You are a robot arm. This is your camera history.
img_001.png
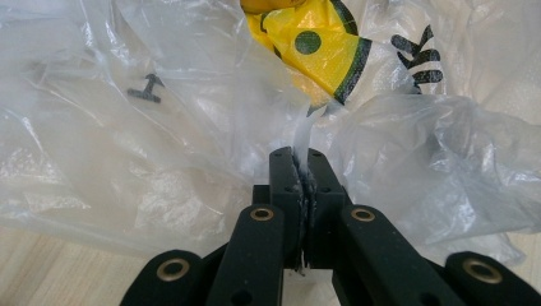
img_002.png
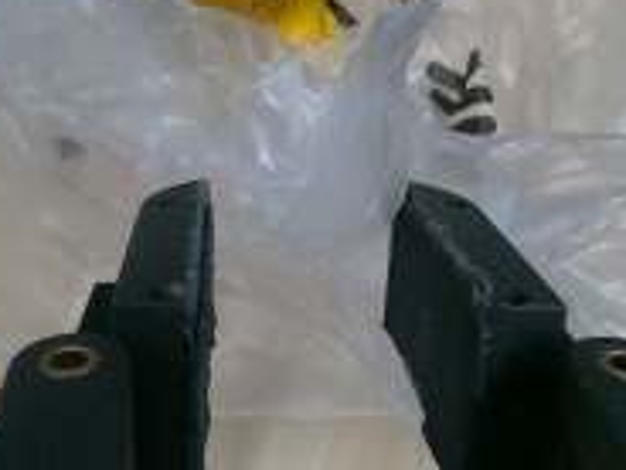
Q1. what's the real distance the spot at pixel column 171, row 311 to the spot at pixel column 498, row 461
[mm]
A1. 38

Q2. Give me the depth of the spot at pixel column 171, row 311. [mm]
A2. 73

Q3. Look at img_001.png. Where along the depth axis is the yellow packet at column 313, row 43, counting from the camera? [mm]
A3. 126

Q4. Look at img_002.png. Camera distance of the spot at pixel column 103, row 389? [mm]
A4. 65

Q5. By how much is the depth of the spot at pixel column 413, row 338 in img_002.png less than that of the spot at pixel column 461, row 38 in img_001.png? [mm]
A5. 52

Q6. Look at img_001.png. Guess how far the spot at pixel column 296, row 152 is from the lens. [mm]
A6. 97

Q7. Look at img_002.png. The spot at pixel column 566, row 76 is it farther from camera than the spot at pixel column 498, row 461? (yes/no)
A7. yes

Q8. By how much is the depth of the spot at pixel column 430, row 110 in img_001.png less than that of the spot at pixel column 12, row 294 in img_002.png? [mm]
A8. 73

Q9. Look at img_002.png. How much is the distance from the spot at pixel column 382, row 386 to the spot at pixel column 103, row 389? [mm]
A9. 142

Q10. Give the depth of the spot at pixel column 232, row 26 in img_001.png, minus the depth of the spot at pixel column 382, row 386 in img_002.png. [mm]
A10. -68

